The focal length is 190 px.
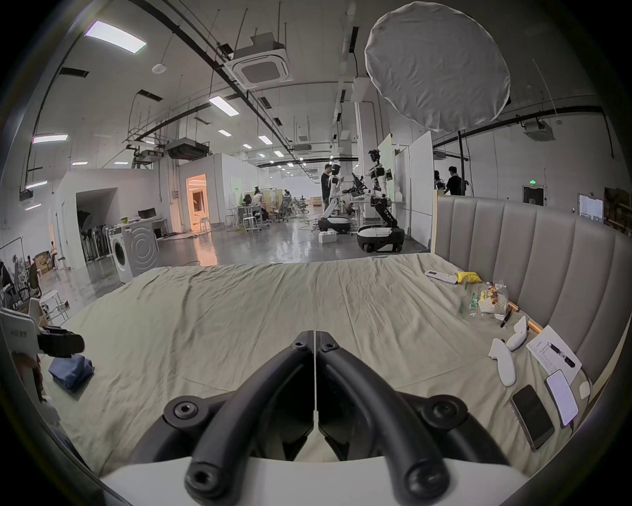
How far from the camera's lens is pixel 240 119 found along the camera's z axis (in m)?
5.447

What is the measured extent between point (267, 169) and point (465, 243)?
7.509m

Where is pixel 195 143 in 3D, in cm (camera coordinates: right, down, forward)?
(-443.2, -401.2, 511.6)

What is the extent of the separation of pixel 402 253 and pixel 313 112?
6.546 m

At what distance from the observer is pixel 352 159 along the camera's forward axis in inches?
258.36

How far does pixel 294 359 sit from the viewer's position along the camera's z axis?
3.04 inches

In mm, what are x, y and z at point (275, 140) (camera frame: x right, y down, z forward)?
(-1688, -4700, 6750)

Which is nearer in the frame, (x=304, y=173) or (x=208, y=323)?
(x=208, y=323)

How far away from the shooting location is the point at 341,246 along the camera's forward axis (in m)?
3.168

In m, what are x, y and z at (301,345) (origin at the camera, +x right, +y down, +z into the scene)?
(-0.008, 0.048, 0.089)

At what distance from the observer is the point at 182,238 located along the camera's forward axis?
521.5cm

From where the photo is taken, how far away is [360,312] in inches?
21.47

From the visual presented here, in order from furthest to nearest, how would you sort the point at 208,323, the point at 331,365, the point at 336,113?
the point at 336,113, the point at 208,323, the point at 331,365

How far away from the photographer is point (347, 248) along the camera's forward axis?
9.863ft

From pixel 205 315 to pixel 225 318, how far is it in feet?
0.286

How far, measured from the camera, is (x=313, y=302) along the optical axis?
2.025 feet

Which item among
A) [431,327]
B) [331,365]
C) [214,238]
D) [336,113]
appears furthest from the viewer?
[336,113]

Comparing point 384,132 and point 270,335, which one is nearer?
point 270,335

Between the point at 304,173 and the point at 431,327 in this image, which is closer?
the point at 431,327

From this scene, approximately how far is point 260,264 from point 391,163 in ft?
11.697

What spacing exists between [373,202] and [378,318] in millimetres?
2372

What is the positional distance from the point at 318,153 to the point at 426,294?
7.733m

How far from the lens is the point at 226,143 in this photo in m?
6.261
